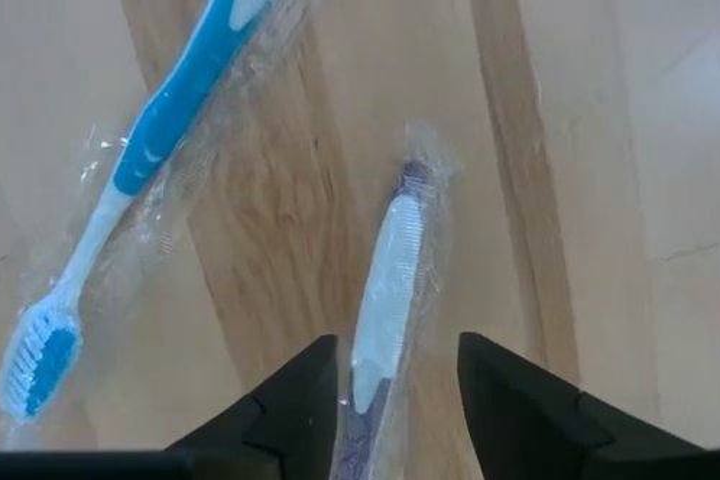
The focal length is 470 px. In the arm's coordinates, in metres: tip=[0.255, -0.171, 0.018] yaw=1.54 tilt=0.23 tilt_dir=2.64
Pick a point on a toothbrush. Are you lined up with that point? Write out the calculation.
Toothbrush: at (383, 318)
Where the gripper would land: (388, 322)
Error right in the picture ≈ -0.002 m
Error up in the picture ≈ 0.001 m
Picture right, in the arm's axes = (cos(yaw), sin(yaw)) = (cos(1.54), sin(1.54)) = (0.031, 1.000)
Picture up, in the arm's axes = (-sin(yaw), cos(yaw)) = (-1.000, 0.031)
Move = error right × picture right + error up × picture up = -0.002 × (0.031, 1.000) + 0.001 × (-1.000, 0.031) = (-0.001, -0.002) m
Goal = tip + move = (0.255, -0.171) + (-0.001, -0.002) = (0.254, -0.173) m
Distance to move = √((-0.001)² + (-0.002)²) = 0.002 m
Lined up (within 0.02 m)? 0.002 < 0.02, so yes
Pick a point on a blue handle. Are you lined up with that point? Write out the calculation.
Blue handle: at (169, 113)
Where the gripper would land: (388, 322)
Error right in the picture ≈ -0.056 m
Error up in the picture ≈ 0.056 m
Picture right, in the arm's axes = (cos(yaw), sin(yaw)) = (cos(1.54), sin(1.54)) = (0.031, 1.000)
Picture up, in the arm's axes = (-sin(yaw), cos(yaw)) = (-1.000, 0.031)
Move = error right × picture right + error up × picture up = -0.056 × (0.031, 1.000) + 0.056 × (-1.000, 0.031) = (-0.058, -0.054) m
Goal = tip + move = (0.255, -0.171) + (-0.058, -0.054) = (0.197, -0.225) m
Distance to move = √((-0.058)² + (-0.054)²) = 0.079 m
Lined up (within 0.02 m)? 0.079 ≥ 0.02, so no
